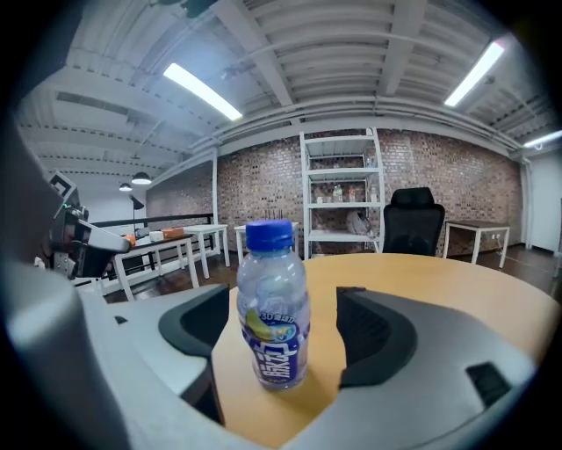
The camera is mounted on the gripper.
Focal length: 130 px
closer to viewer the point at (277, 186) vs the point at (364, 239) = the point at (364, 239)
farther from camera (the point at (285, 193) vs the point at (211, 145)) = the point at (211, 145)
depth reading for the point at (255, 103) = 183 cm
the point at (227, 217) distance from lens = 278 cm
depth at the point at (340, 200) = 153 cm
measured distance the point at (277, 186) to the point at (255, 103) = 156 cm
